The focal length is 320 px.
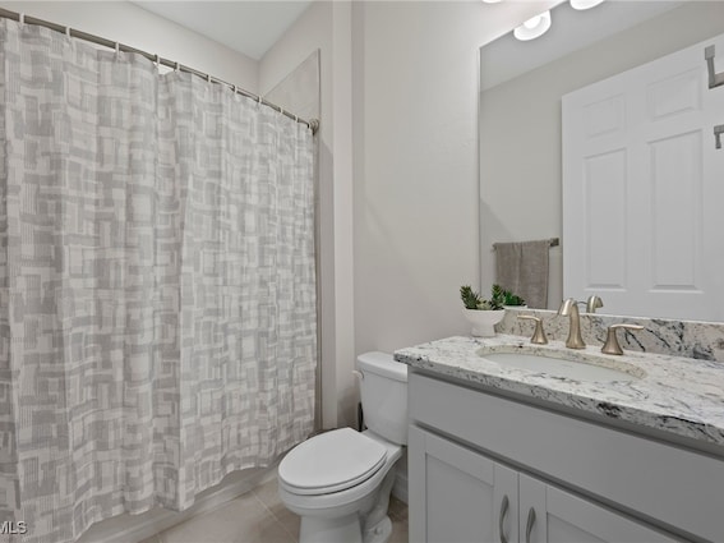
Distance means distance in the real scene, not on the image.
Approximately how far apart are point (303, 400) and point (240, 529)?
2.03 ft

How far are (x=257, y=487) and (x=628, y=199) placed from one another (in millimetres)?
2109

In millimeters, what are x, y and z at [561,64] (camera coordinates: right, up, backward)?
(728, 761, -1232)

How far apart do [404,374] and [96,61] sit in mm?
1732

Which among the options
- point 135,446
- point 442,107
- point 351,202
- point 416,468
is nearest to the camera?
point 416,468

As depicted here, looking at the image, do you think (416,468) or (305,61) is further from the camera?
(305,61)

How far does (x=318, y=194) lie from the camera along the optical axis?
6.60ft

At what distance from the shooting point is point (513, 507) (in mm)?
812

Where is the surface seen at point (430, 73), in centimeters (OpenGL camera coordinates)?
(32, 95, -157)

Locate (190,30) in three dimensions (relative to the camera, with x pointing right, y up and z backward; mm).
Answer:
(-1194, 1672, -2195)

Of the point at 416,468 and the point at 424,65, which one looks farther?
the point at 424,65

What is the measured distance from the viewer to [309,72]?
2.02 metres

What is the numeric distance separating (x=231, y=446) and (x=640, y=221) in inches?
73.3

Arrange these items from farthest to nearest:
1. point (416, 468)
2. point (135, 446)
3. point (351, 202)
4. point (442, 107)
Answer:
point (351, 202)
point (442, 107)
point (135, 446)
point (416, 468)

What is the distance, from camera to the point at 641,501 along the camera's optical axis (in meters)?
0.64

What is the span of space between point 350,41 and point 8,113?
1.67 metres

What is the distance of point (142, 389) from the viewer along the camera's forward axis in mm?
1220

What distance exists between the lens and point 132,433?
4.02 ft

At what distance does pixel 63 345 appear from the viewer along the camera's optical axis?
107 cm

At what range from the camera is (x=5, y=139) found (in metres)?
1.00

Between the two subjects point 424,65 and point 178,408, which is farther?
point 424,65

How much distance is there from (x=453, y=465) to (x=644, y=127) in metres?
1.17

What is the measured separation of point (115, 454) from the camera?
120 centimetres
